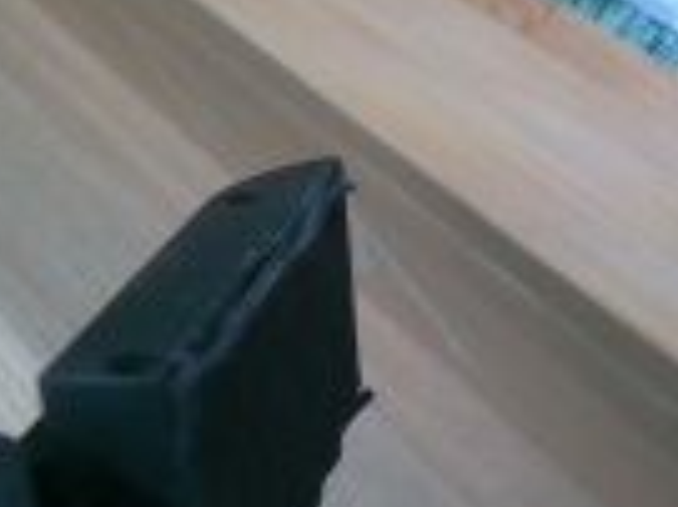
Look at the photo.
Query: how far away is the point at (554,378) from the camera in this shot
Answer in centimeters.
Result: Somewhere near 13.1 cm.
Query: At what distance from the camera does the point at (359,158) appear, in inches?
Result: The point at (359,158) sits about 4.9 in away.
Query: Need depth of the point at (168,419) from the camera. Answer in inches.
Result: Approximately 2.8 in.
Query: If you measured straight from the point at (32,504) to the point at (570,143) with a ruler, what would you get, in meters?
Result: About 0.057 m, straight-line.
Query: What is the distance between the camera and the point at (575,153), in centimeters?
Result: 10.2 cm or so.
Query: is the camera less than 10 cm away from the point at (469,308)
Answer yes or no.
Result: no
